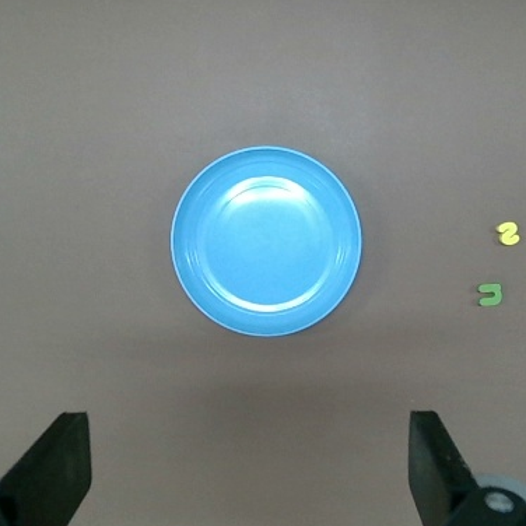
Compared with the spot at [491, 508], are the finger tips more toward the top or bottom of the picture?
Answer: top
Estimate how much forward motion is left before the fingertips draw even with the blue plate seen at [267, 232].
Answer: around 418 millimetres
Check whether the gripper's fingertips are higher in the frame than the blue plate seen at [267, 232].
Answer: no
